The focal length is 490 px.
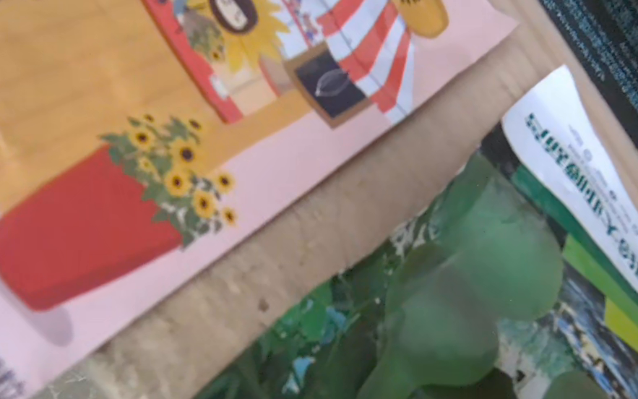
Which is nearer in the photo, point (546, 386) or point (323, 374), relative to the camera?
point (323, 374)

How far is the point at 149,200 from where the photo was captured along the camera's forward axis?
0.295 feet

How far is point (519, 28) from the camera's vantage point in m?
0.185

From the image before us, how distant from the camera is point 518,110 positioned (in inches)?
6.20

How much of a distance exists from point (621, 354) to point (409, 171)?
0.083 metres

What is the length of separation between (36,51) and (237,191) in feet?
0.128

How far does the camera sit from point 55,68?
93mm

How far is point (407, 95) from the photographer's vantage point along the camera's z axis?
0.136 meters

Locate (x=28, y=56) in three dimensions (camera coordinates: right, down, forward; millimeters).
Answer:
(-48, -21, 91)

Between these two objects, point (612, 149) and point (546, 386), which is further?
point (612, 149)

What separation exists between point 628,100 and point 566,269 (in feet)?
0.869

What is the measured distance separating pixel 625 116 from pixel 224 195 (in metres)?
0.350

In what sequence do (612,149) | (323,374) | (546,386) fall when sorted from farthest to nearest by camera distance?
(612,149) → (546,386) → (323,374)

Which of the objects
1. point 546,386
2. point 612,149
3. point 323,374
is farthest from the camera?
point 612,149

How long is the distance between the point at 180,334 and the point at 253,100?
1.97 inches

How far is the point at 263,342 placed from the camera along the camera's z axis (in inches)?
3.38

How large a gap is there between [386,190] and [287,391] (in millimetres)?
54

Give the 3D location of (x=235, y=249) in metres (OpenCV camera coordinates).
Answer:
(-0.016, 0.010, 0.095)

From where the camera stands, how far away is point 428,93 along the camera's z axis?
14.1cm

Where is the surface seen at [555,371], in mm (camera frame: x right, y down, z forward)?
(62, 42, 118)

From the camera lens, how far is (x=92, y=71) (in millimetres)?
96

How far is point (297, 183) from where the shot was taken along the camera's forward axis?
107 millimetres
